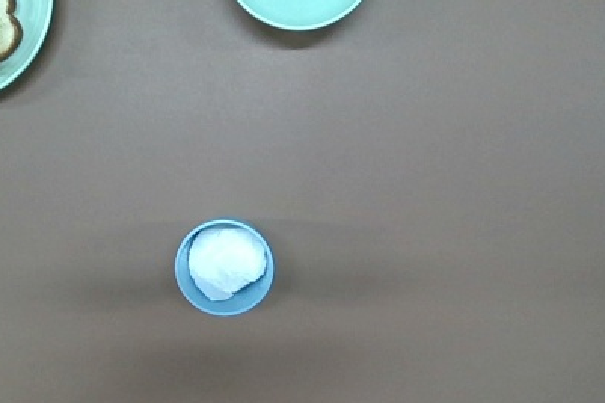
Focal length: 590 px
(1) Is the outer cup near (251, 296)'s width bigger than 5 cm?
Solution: Yes
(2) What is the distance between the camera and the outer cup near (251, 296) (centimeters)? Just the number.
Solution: 50.3
